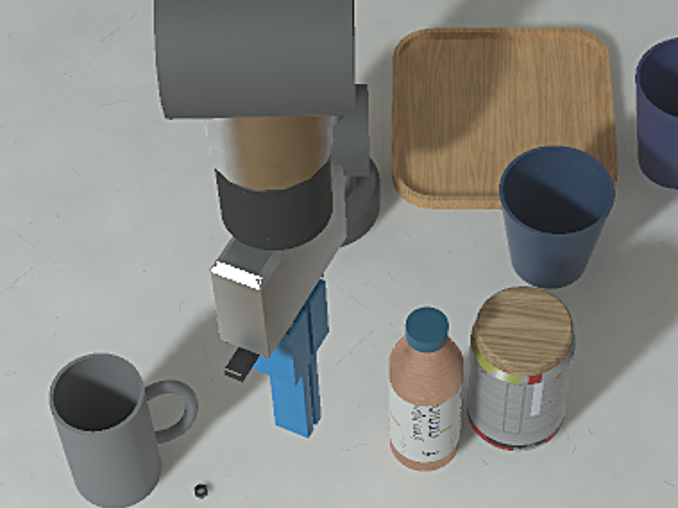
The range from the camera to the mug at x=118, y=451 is 1.3 m.
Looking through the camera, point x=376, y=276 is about 1.5 m away.
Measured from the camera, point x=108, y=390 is 1.3 m away.
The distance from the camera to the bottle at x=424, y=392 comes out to 1.3 m.
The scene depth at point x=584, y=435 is 1.4 m.
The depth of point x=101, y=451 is 1.3 m.
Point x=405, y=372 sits 1.3 m from the camera.
